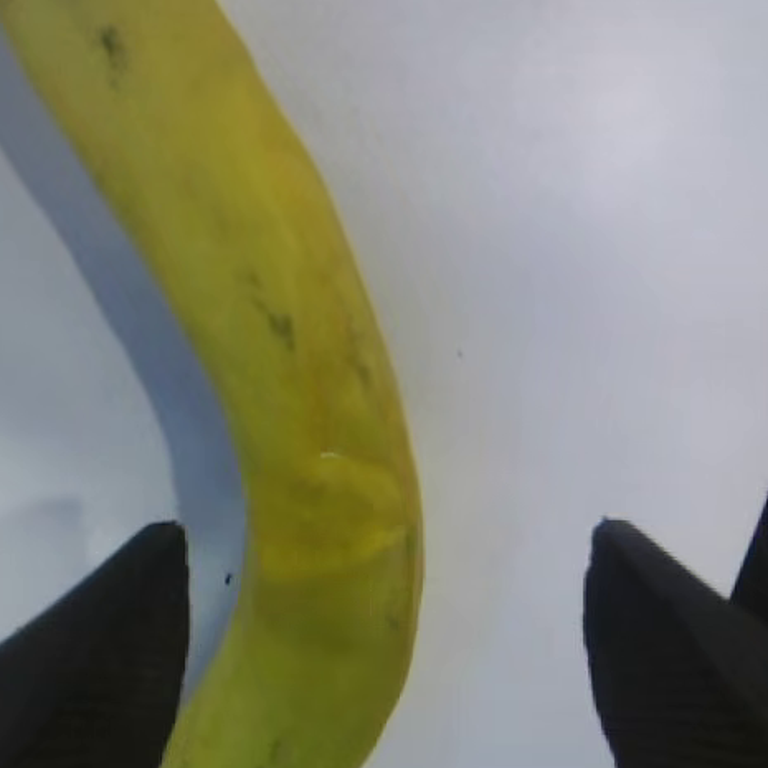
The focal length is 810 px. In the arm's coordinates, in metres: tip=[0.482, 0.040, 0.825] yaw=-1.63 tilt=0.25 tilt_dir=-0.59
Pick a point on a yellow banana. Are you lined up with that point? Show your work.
Yellow banana: pixel (154, 91)
Spot straight below the gripper: (373, 533)
Offset right in the image ~ -0.034 m
Offset up in the image ~ 0.072 m
Image right, in the arm's axes = (cos(yaw), sin(yaw)) = (cos(-1.63), sin(-1.63)) = (-0.059, -0.998)
Image up, in the arm's axes = (-sin(yaw), cos(yaw)) = (0.998, -0.059)
Move = offset right * image right + offset up * image up = -0.034 * (-0.059, -0.998) + 0.072 * (0.998, -0.059) = (0.074, 0.030) m
New position = tip + move = (0.482, 0.040) + (0.074, 0.030) = (0.556, 0.070) m
Distance to move = sqrt(0.074**2 + 0.030**2) = 0.080 m
Lined up (within 0.02 m)? 0.080 >= 0.02, so no
